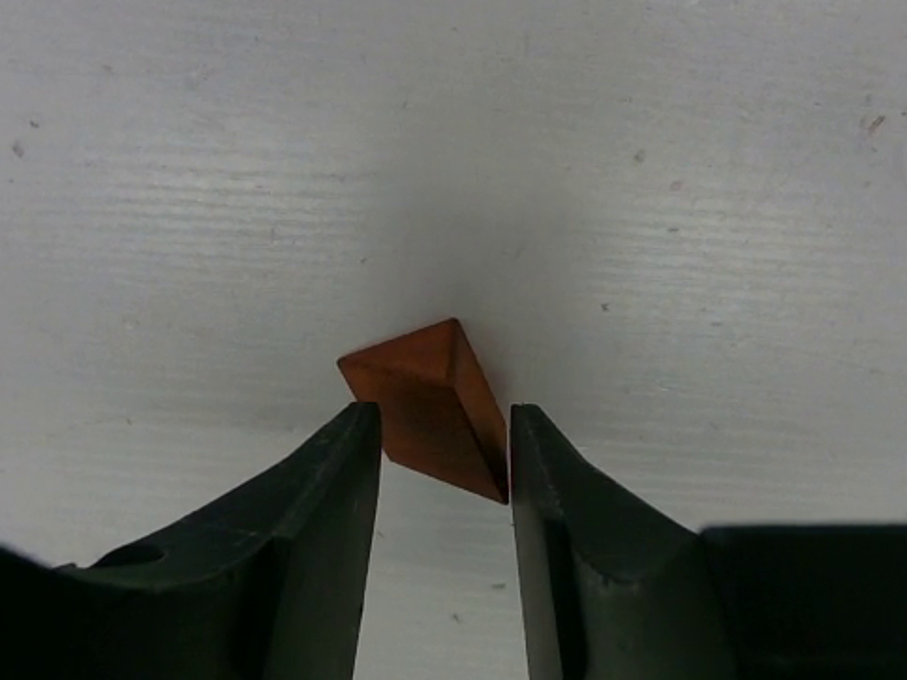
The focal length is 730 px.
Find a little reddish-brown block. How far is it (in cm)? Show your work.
Location: (442, 419)
Endpoints: (396, 338), (468, 489)
Size in the image = sqrt((468 - 396)**2 + (489 - 338)**2) = 167 px
Actual size ~ 3.7 cm
Depth = focal length * actual size / size in the image = 730 * 3.7 / 167 = 16.2 cm
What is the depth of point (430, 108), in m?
0.137
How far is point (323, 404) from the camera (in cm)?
16.5
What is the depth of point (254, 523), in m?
0.085
